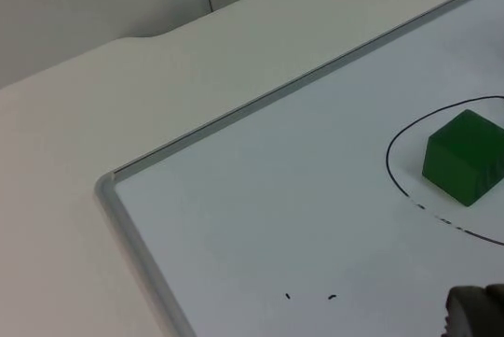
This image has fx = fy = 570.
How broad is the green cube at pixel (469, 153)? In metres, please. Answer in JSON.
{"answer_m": 0.070}
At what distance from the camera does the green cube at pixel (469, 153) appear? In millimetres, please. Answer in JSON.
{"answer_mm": 450}
